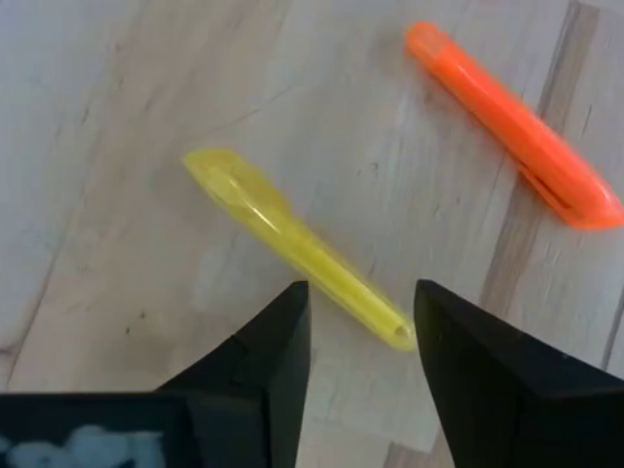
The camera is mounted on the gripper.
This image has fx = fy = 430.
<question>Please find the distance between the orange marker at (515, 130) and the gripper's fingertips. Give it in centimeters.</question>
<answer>~6.7 centimeters</answer>
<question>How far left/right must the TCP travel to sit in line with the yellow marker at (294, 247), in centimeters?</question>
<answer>Left: 2.1 centimeters</answer>
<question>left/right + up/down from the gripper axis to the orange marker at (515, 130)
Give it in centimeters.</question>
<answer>Right: 4.4 centimeters, then up: 3.9 centimeters</answer>
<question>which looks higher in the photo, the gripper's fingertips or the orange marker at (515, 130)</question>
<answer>The orange marker at (515, 130)</answer>
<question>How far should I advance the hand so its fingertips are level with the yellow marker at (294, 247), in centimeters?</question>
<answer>~1.9 centimeters</answer>
